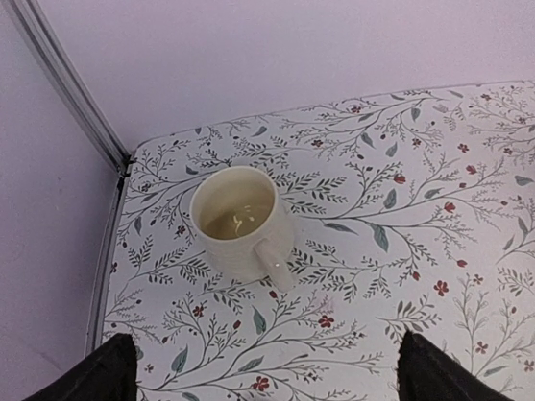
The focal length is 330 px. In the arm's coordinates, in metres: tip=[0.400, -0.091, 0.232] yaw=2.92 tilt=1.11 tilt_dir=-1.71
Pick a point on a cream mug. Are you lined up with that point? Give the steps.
Cream mug: pixel (237, 213)
Where the gripper would land, going straight down: (307, 389)
Error right in the image ≈ -0.069 m
Error up in the image ≈ 0.196 m
Image right, in the arm's axes = (cos(yaw), sin(yaw)) = (cos(2.92), sin(2.92)) = (-0.976, 0.220)
Image up, in the arm's axes = (-sin(yaw), cos(yaw)) = (-0.220, -0.976)
Move = error right * image right + error up * image up = -0.069 * (-0.976, 0.220) + 0.196 * (-0.220, -0.976) = (0.024, -0.206) m
Target = tip + move = (0.400, -0.091) + (0.024, -0.206) = (0.424, -0.297) m
Distance to move = sqrt(0.024^2 + (-0.206)^2) = 0.207 m
Lined up (within 0.02 m)? 0.207 >= 0.02, so no
